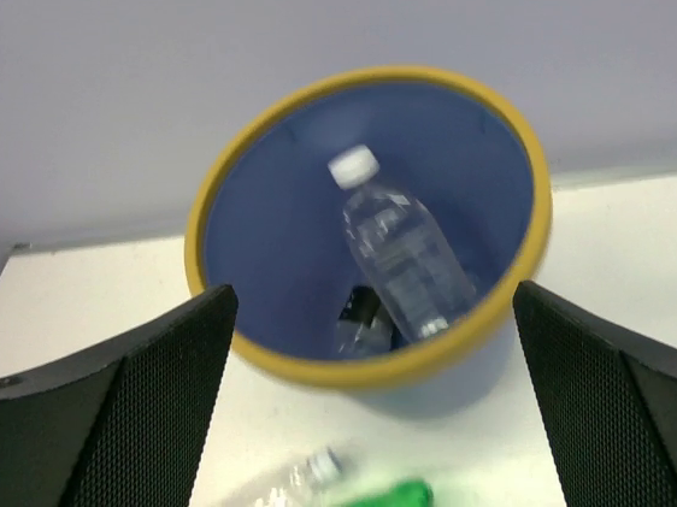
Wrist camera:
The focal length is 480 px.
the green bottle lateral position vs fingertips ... Right by 3.4 cm.
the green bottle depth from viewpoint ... 41.5 cm.
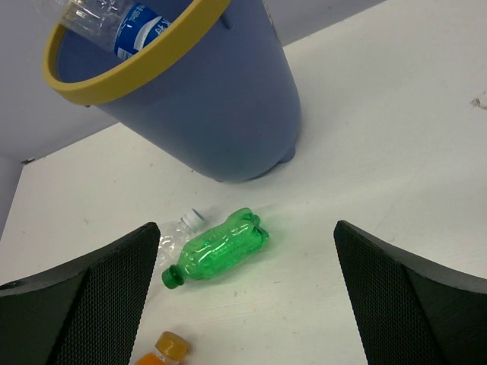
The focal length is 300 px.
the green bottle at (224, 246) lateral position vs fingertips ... Left by 3.2 cm.
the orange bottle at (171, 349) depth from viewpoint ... 37.5 cm.
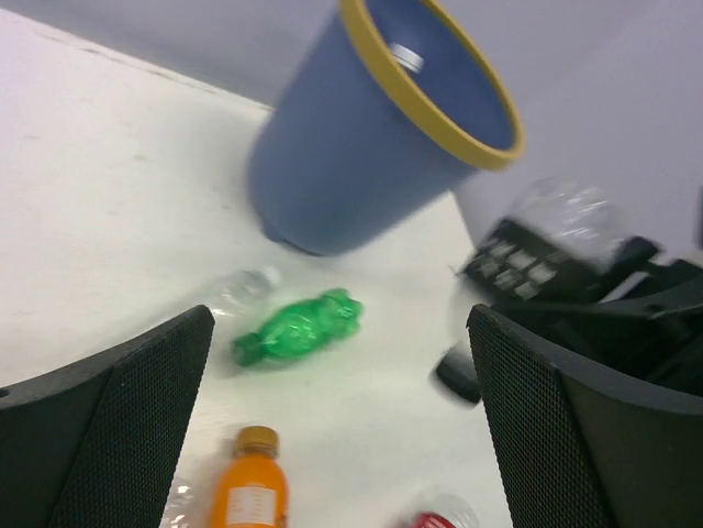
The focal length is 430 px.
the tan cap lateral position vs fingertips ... Left by 8.3 cm.
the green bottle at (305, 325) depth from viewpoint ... 45.5 cm.
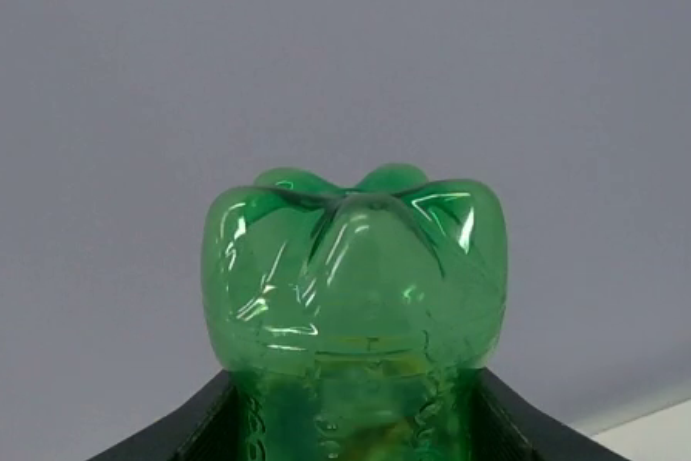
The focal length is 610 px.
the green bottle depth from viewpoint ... 11.8 cm.
